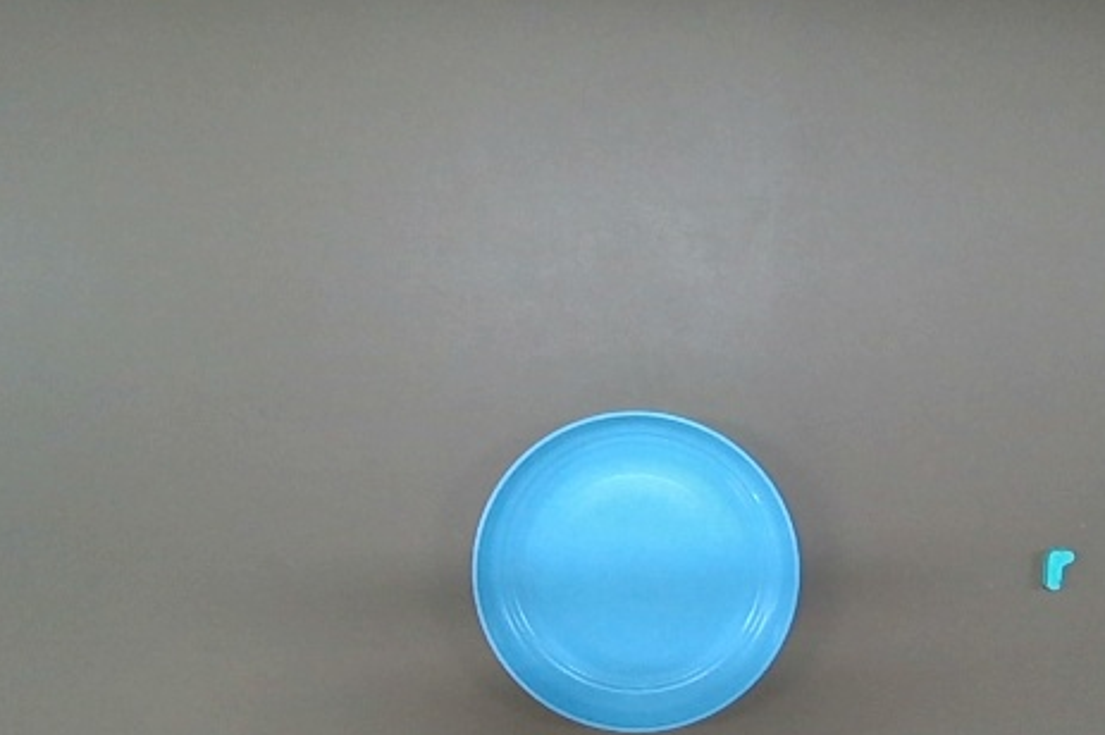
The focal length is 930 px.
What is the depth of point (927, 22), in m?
0.548
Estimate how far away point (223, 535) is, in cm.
58.3
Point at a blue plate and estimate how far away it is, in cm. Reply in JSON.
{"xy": [638, 552], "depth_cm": 57.5}
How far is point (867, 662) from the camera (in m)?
0.587
